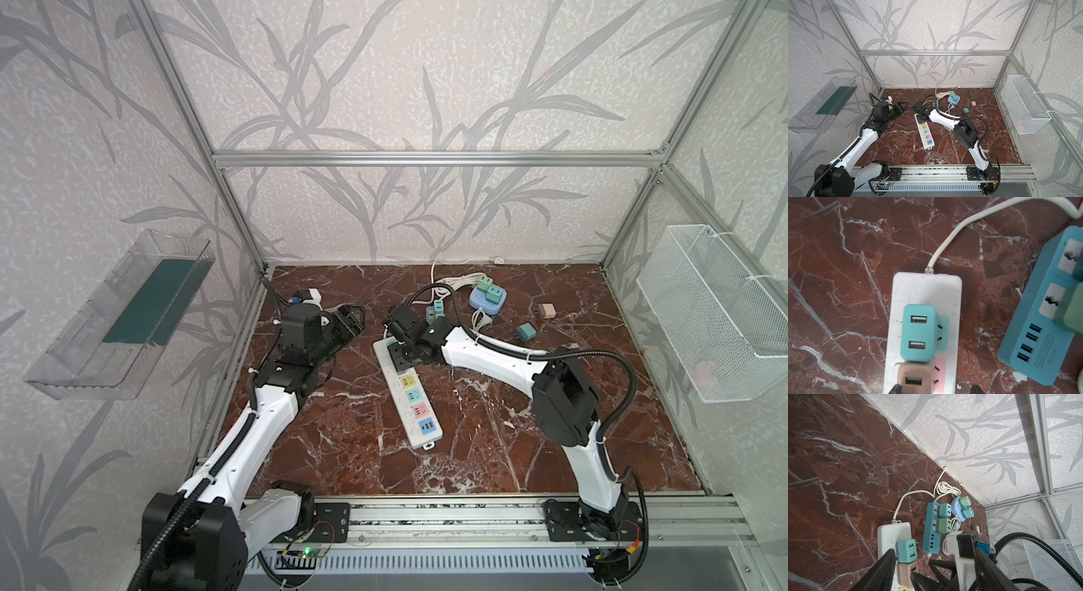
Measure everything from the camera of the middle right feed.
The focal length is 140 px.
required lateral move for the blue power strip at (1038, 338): Right
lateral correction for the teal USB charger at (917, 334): Left
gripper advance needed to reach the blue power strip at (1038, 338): 5.3 cm
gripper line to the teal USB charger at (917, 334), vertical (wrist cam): Up by 2.9 cm
